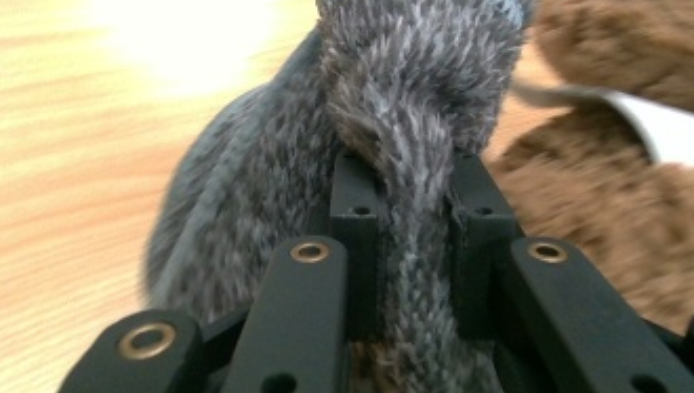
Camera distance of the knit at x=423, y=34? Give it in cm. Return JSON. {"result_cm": 9.6}
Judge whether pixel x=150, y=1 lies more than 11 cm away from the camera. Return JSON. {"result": true}
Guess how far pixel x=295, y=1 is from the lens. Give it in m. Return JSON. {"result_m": 0.302}
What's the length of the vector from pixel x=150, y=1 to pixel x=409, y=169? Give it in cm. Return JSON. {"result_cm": 25.1}
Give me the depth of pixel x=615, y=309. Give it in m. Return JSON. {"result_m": 0.060}
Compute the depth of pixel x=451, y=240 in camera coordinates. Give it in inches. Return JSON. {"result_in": 3.5}
